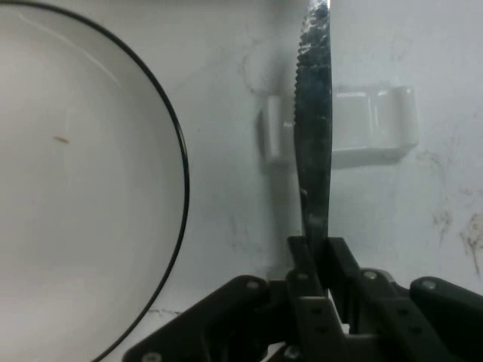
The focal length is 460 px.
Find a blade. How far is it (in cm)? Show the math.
Position in the image: (312, 130)
Opposite edges: (295, 126), (331, 126)
Size in pixels = 331 - 295 = 36 px
Real size ~ 1.4 cm
Depth = focal length * real size / size in pixels = 460 * 1.4 / 36 = 17.9 cm
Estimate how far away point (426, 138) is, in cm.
23.4
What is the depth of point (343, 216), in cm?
22.9
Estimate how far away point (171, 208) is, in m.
0.228
